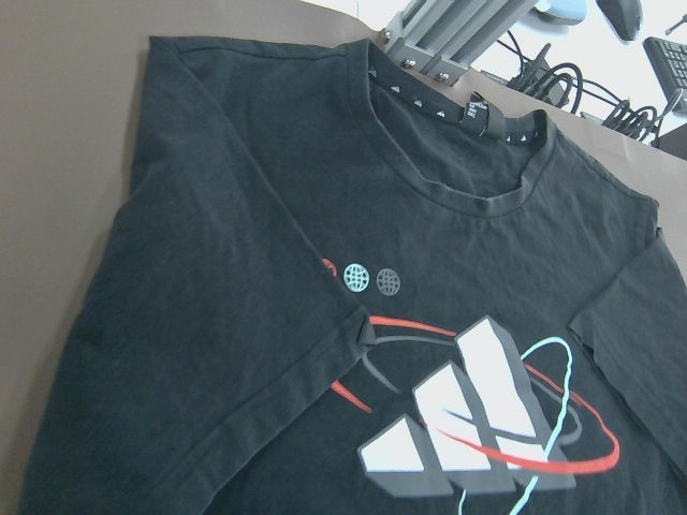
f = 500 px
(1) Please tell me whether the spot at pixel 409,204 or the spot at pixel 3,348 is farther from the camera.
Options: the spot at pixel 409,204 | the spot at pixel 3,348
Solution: the spot at pixel 409,204
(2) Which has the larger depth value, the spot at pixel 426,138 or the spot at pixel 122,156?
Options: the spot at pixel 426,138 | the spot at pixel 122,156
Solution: the spot at pixel 426,138
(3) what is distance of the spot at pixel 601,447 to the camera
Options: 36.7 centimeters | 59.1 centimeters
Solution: 36.7 centimeters
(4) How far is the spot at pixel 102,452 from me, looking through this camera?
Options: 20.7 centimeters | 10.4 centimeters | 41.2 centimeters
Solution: 20.7 centimeters
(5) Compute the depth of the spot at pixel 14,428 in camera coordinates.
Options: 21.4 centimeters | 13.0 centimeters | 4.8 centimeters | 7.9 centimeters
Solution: 21.4 centimeters
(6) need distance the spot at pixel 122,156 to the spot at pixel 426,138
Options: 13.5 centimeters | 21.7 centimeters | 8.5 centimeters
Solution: 21.7 centimeters
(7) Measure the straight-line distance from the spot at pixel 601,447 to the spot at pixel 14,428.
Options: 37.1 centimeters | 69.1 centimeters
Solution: 37.1 centimeters
